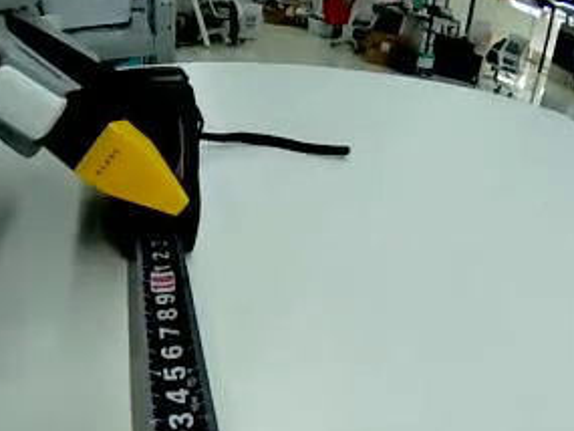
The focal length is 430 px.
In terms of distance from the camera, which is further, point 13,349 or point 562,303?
point 562,303

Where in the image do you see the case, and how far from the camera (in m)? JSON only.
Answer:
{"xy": [164, 115], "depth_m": 0.191}

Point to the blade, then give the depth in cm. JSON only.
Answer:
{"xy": [176, 389], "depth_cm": 12.6}

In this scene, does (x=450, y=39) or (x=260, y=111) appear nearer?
(x=260, y=111)

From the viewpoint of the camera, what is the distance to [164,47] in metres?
0.975

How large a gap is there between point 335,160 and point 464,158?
0.159m

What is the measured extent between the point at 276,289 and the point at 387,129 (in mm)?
284

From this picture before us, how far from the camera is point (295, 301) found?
0.204m

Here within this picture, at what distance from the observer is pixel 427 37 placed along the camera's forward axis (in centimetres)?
439.4

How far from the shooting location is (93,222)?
0.761 feet

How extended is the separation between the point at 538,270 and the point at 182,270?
244 mm

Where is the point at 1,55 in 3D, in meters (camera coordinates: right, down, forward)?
(-0.108, -0.070, 0.135)

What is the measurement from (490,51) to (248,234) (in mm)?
5716

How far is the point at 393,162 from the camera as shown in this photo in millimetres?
366

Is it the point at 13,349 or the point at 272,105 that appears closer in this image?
the point at 13,349

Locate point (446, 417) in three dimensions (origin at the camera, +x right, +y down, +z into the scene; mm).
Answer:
(72, 81, 159)

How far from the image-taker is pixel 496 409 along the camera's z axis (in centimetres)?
16.6

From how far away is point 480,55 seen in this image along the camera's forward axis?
15.161 ft

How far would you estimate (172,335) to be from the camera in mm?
147
